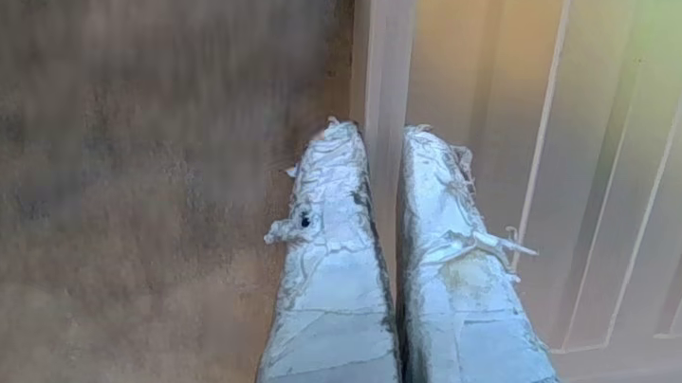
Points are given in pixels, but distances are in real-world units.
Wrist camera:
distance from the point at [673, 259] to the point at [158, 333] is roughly 25 cm
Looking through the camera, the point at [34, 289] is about 28 cm away.
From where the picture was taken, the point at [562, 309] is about 27 cm away.
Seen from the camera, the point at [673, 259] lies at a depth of 27 cm.
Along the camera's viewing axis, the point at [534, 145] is 23 cm out.
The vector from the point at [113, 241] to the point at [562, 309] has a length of 20 cm.
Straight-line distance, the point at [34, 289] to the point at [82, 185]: 7 cm.
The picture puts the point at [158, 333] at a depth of 31 cm.
